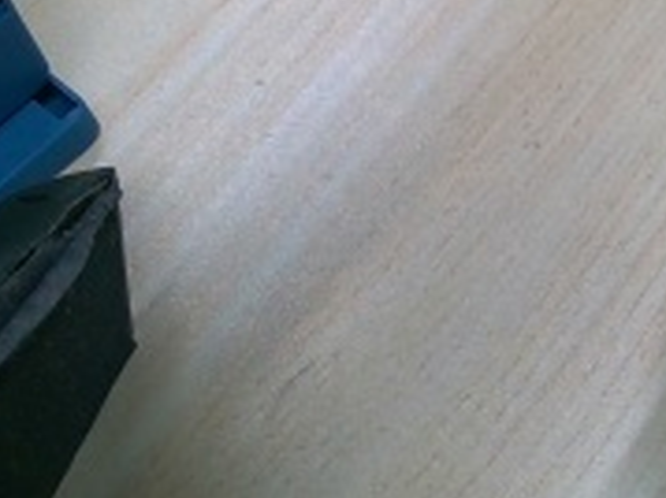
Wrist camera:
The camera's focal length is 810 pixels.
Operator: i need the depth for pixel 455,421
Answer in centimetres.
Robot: 10.2 cm.
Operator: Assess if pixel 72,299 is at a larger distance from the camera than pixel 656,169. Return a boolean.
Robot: False
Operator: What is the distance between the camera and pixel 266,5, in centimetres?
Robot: 12.9 cm.
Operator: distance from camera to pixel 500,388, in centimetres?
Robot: 10.3 cm.
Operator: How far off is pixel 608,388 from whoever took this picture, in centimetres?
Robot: 10.2 cm.
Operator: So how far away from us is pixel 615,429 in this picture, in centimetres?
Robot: 10.0 cm.
